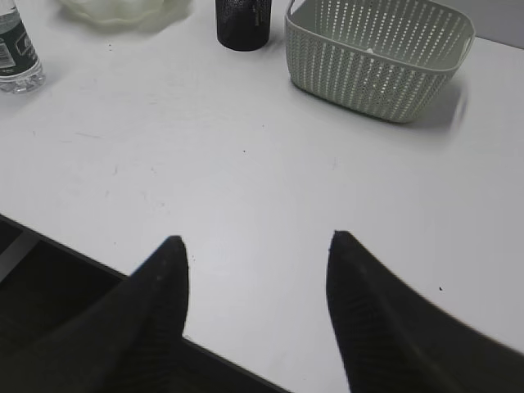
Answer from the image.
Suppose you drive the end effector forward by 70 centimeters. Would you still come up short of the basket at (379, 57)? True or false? False
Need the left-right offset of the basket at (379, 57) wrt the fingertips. Right by 12.8 centimeters
